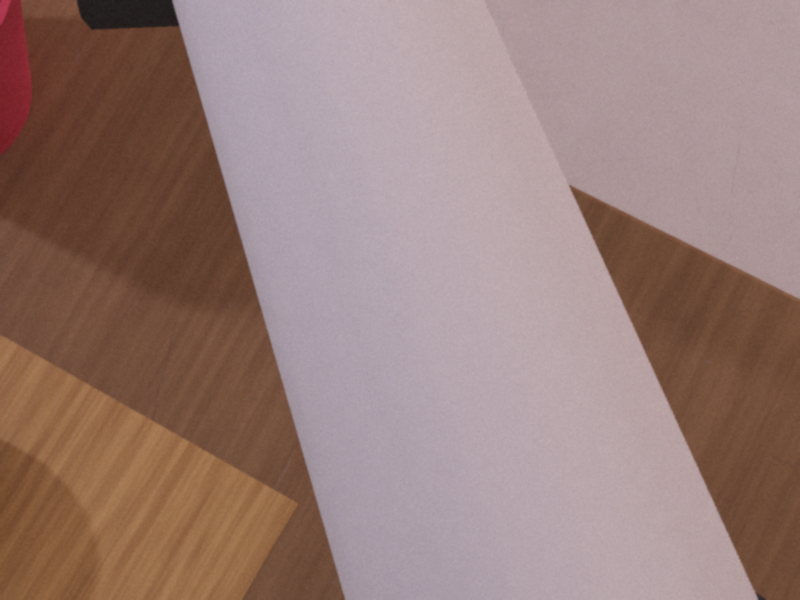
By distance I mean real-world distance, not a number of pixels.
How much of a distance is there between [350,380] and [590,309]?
54mm

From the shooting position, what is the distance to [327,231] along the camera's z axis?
0.491 metres

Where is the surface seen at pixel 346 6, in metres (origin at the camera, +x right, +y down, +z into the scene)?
(-0.013, -0.072, 0.535)

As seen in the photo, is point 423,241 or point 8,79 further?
point 8,79

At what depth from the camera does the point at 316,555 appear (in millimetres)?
778

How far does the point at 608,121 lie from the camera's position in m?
1.694

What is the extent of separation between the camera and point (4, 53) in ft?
2.410

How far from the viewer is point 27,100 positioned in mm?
811

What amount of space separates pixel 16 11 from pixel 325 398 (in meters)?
0.307

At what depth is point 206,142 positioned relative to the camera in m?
0.819

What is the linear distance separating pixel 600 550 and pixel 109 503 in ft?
1.305

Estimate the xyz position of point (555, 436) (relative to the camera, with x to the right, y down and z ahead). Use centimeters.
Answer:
(3.1, 2.7, 43.3)

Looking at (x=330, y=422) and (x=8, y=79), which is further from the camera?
(x=8, y=79)

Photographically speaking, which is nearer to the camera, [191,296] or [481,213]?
[481,213]

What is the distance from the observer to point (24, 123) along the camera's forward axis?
32.30 inches

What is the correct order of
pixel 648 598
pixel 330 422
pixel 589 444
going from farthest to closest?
pixel 330 422 > pixel 589 444 > pixel 648 598

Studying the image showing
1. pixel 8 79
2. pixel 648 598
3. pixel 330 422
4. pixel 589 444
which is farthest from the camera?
pixel 8 79

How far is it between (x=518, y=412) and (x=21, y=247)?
40.7 centimetres

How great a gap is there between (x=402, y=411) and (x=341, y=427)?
1.9 centimetres

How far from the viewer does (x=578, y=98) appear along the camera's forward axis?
1.699 m

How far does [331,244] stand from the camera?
48.8 cm

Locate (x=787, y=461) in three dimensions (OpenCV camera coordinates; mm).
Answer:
(139, 58, 786)

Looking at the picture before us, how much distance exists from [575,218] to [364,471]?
8.7 centimetres
